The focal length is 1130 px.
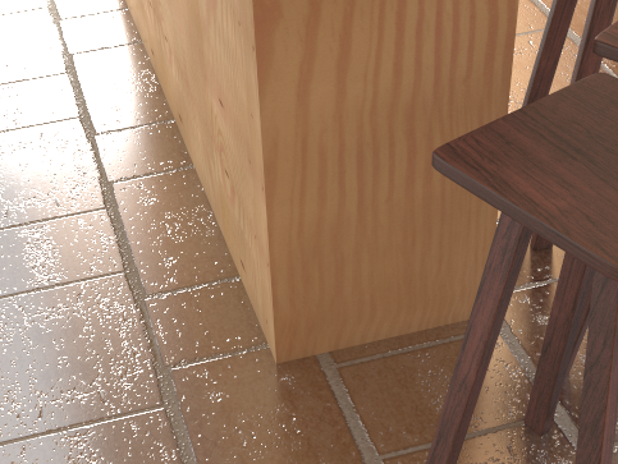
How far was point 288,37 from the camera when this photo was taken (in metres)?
2.18

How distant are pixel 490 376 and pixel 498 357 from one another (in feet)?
0.23

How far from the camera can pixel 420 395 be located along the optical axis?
2572mm

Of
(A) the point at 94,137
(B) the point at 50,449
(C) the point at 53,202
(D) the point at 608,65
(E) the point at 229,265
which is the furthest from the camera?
(D) the point at 608,65

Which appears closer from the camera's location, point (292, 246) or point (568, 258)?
point (568, 258)

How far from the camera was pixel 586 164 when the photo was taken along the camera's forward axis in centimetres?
177

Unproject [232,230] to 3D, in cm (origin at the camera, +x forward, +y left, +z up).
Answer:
(290, 20, 0)

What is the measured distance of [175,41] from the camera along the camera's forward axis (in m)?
3.18

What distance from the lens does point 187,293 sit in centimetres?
289

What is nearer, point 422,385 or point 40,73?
point 422,385

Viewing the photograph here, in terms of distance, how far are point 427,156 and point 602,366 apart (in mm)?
782

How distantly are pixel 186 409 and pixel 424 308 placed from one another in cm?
61

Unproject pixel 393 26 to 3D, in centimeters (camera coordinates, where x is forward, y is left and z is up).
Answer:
(223, -16, 40)

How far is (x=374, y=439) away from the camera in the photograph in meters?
2.47

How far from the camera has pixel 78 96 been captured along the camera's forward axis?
12.1 ft

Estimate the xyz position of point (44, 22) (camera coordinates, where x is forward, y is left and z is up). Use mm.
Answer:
(4125, 957, 755)

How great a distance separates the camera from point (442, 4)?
7.35ft

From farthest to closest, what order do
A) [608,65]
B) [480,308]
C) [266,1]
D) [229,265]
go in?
1. [608,65]
2. [229,265]
3. [266,1]
4. [480,308]

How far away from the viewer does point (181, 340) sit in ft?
9.00

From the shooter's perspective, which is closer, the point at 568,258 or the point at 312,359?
the point at 568,258

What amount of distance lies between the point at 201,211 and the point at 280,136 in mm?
909

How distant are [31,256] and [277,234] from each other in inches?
35.3

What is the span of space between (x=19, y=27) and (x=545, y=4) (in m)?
1.87
